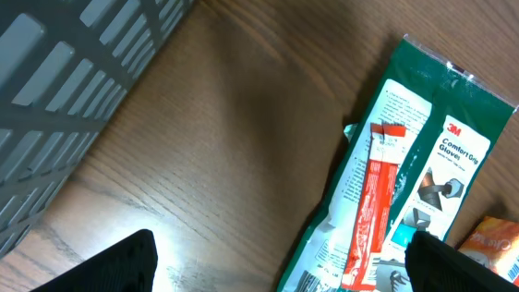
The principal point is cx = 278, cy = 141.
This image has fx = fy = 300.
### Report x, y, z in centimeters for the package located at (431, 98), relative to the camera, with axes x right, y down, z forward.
(14.0, -3.9, 27.5)

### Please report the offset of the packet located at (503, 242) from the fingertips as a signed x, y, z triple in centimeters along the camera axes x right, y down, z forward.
(22.1, 6.6, 19.6)

